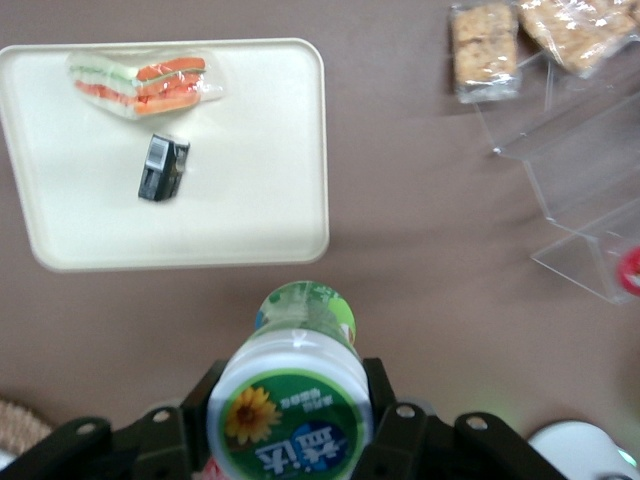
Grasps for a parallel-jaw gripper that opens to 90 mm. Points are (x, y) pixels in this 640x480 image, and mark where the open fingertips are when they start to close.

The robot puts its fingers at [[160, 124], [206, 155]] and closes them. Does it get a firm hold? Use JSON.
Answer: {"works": false, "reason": "blocked"}

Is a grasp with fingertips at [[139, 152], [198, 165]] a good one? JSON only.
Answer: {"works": true}

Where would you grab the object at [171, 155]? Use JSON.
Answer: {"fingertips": [[140, 158], [194, 176]]}

